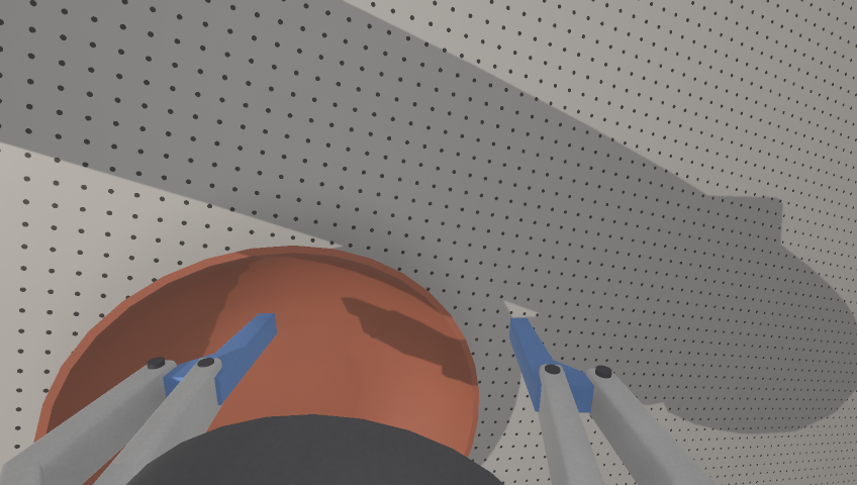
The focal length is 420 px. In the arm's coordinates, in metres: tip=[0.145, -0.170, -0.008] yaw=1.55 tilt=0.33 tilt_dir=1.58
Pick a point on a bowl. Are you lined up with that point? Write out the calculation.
Bowl: at (315, 357)
Going straight down, the gripper lands at: (373, 291)
Gap right in the image: about -0.028 m
Gap up in the image: about -0.040 m
Image right, in the arm's axes = (cos(yaw), sin(yaw)) = (cos(1.55), sin(1.55)) = (0.021, 1.000)
Image up, in the arm's axes = (-sin(yaw), cos(yaw)) = (-1.000, 0.021)
Move = gap right * image right + gap up * image up = -0.028 * (0.021, 1.000) + (-0.040) * (-1.000, 0.021) = (0.039, -0.029) m
Goal = tip + move = (0.145, -0.170) + (0.039, -0.029) = (0.184, -0.199) m
Length of the move = sqrt(0.039^2 + (-0.029)^2) = 0.049 m
Lined up (within 0.02 m)? 0.049 >= 0.02, so no
